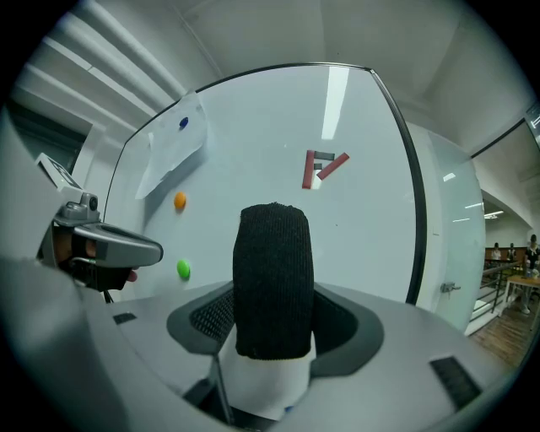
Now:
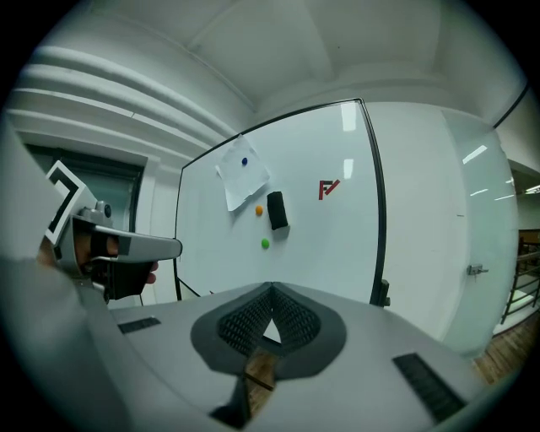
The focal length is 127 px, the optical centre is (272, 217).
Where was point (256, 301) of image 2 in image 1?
on the gripper
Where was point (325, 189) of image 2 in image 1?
[319, 167]
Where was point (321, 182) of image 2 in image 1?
[310, 153]
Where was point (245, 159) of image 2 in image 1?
[185, 119]
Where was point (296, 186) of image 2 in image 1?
[256, 158]
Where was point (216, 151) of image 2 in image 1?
[160, 116]
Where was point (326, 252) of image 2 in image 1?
hidden
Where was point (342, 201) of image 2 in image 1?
[353, 196]
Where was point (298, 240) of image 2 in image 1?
hidden
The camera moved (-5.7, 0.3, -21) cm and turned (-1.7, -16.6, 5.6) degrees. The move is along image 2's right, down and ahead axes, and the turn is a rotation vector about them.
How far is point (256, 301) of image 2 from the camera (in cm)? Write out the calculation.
Same point in image 1: it moves with the camera, so can't triangulate
Estimated depth: about 8.3 cm
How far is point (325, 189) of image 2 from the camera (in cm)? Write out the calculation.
Same point in image 1: (319, 167)
Lens distortion: small
With the camera's turn undone = (319, 167) rotated by (1.7, 16.6, -5.6) degrees = (362, 147)
Shift in y = 147 - 189 = -42 px
Pixels from centre = 147 - 217 = -70 px
Depth = (focal length * move down - pixels from centre * move ahead) / shift = (127 * 0.3 - (-70) * (-21)) / (-42) = (38.1 - 1470) / (-42) = -1431.9 / (-42) = 34.1 cm
